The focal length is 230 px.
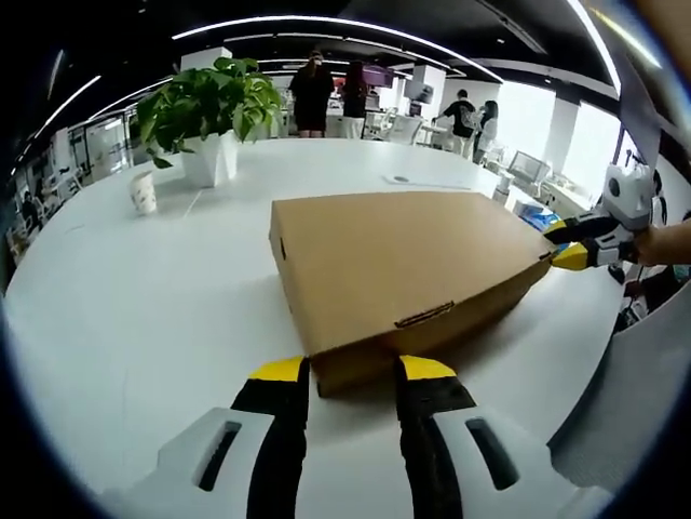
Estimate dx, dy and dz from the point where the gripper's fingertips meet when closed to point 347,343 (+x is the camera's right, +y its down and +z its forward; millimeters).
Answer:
(0, -13, -29)

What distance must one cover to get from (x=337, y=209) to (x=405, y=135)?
2.770 metres

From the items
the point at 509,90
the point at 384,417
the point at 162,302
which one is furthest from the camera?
the point at 509,90

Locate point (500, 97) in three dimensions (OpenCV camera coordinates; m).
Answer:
(3.673, -3.993, 3.762)

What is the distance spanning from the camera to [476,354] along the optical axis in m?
0.194

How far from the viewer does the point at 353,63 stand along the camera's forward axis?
2.023 meters

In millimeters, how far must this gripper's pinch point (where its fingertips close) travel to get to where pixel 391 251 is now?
65

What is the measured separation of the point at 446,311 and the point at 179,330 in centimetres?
23.9

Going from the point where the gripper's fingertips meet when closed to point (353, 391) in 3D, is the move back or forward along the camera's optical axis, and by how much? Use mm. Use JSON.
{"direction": "forward", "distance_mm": 37}

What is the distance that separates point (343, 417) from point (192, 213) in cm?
41.1

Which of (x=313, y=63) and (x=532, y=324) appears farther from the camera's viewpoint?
(x=313, y=63)

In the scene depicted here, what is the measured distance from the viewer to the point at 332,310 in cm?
10.9

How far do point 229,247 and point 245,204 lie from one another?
13.1cm

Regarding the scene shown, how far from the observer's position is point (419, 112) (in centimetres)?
337.2

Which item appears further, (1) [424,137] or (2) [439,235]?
(1) [424,137]

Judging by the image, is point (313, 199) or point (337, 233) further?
point (313, 199)

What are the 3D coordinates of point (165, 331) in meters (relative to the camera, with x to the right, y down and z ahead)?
(-0.195, 0.077, 0.167)

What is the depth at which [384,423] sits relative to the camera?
0.141 metres

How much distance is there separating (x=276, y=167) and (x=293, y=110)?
245.6 centimetres

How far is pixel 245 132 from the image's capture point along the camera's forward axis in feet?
1.098

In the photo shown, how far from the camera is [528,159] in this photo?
2.403m

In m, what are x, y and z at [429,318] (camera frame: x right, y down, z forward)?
(0.039, 0.031, 0.111)

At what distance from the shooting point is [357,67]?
2.054 meters

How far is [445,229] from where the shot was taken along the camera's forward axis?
17.7 cm

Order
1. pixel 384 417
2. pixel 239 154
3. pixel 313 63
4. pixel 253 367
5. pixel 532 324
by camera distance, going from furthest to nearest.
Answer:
pixel 313 63
pixel 239 154
pixel 532 324
pixel 253 367
pixel 384 417

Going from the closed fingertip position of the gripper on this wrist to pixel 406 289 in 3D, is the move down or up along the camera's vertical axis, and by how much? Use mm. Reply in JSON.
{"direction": "up", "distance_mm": 33}

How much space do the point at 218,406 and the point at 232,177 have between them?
1.695ft
